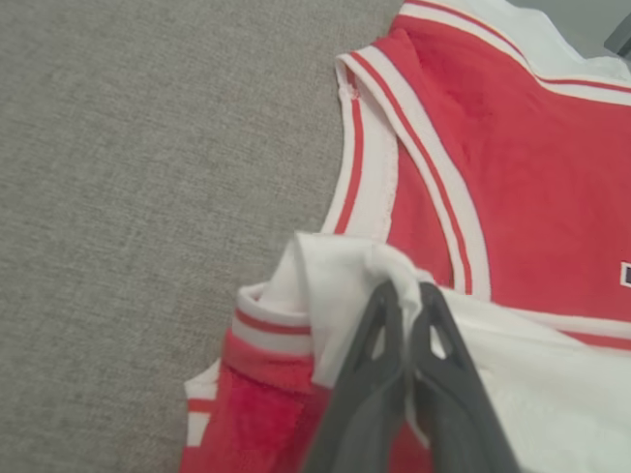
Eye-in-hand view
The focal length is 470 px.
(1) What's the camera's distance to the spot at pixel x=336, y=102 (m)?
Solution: The spot at pixel x=336, y=102 lies at roughly 0.201 m from the camera.
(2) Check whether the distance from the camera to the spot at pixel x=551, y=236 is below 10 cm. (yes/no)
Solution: no
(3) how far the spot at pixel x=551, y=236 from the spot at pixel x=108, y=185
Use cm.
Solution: The distance from the spot at pixel x=551, y=236 to the spot at pixel x=108, y=185 is 16.1 cm.
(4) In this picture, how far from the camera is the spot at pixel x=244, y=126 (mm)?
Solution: In camera coordinates, the spot at pixel x=244, y=126 has a depth of 182 mm.
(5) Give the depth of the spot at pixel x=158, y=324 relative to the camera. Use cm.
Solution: Seen from the camera, the spot at pixel x=158, y=324 lies at a depth of 14.0 cm.
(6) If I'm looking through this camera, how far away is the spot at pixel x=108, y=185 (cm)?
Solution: The spot at pixel x=108, y=185 appears at a camera distance of 15.8 cm.
